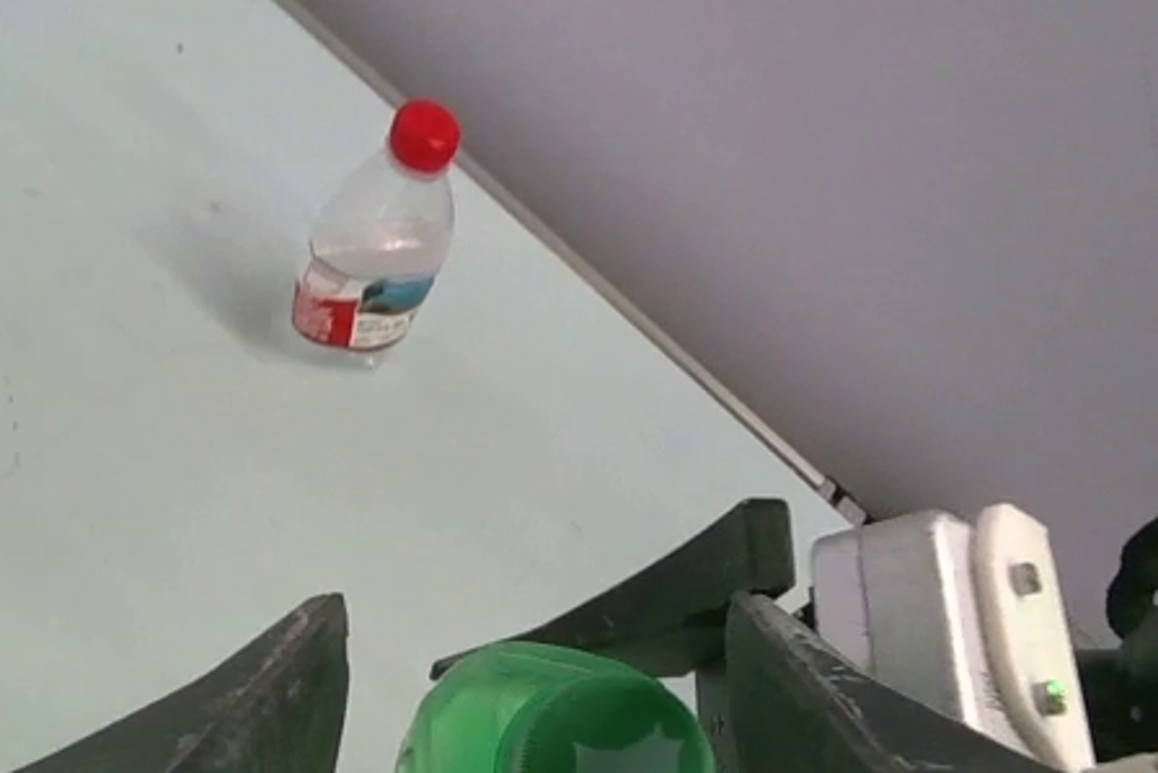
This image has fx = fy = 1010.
Is the red cap located at (x=422, y=130) too wide for the robot's fingers, which open to 0.8 inches?
Answer:
yes
Does the red cap located at (x=422, y=130) need to move down or up in the image so that it reaches the green bottle?
Answer:
down
If the red cap located at (x=422, y=130) stays put, does the green bottle need a nudge closer to the camera or farther from the camera to meet it?
Answer:
farther
